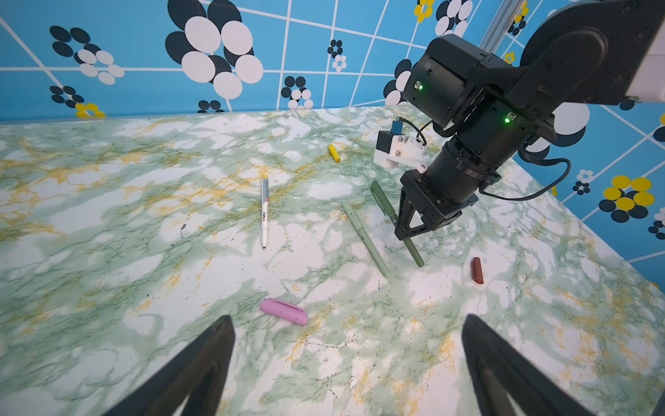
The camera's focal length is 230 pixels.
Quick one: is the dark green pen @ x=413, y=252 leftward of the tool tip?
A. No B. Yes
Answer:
A
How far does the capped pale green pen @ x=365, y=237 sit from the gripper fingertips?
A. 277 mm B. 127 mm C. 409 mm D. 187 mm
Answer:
A
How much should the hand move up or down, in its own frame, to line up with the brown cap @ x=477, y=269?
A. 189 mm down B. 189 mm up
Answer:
A
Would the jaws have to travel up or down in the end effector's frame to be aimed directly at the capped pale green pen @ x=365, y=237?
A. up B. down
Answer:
B
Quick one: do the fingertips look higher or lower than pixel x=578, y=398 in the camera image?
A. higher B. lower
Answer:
A
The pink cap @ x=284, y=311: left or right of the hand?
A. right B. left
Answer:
B
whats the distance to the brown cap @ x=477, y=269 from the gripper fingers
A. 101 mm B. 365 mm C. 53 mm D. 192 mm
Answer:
B
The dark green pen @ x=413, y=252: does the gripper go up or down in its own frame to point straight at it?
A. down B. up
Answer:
A
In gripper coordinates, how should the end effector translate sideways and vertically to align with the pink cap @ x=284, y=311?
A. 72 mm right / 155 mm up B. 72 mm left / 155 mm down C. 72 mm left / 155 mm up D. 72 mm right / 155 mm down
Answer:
B
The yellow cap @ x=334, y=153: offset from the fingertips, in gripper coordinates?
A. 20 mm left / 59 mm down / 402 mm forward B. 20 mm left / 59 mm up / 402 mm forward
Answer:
A
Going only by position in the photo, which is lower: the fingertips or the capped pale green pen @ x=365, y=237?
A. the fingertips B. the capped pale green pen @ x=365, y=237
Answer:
A
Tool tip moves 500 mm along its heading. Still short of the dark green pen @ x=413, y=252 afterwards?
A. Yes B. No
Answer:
B
